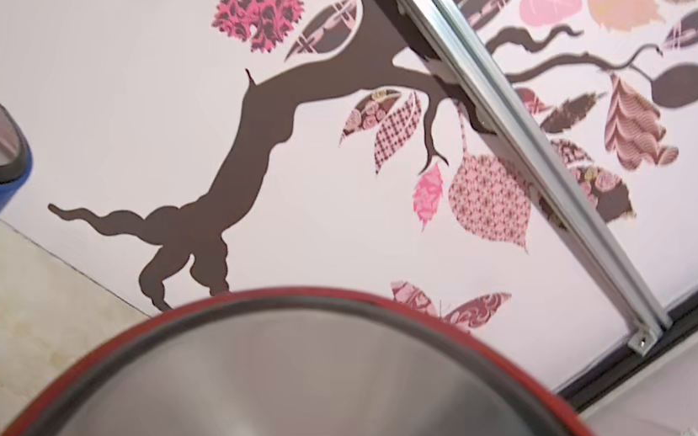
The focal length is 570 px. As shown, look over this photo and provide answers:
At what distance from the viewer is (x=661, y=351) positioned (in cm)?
87.4

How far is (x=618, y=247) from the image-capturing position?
0.749 meters

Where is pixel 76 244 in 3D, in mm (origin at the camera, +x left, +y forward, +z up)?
(289, 564, -26)

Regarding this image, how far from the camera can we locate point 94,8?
0.469 meters

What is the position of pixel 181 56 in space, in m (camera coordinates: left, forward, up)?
(0.157, 0.510, 0.139)

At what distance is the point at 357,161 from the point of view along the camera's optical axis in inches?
24.38

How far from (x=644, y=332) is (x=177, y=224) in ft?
2.234

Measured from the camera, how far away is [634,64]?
2.121 ft

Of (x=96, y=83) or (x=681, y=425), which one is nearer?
(x=96, y=83)

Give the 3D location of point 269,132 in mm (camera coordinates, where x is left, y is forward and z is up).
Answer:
(85, 574, 81)

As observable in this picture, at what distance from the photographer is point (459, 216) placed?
69.8 cm

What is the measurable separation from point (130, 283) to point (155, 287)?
28 mm

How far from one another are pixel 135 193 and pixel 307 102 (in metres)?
0.196

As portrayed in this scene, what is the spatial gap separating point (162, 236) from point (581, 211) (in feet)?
1.581

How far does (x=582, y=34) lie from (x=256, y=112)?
1.116 feet

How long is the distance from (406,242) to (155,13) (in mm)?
373

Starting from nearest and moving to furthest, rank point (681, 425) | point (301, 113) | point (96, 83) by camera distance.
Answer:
point (96, 83) < point (301, 113) < point (681, 425)

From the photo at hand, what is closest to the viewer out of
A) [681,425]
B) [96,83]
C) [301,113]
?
[96,83]

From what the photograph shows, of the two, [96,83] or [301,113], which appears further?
[301,113]

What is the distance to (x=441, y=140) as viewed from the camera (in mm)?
636

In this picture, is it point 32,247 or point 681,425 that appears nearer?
point 32,247

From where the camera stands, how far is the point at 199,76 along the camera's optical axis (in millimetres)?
525

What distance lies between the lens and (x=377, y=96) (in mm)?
589
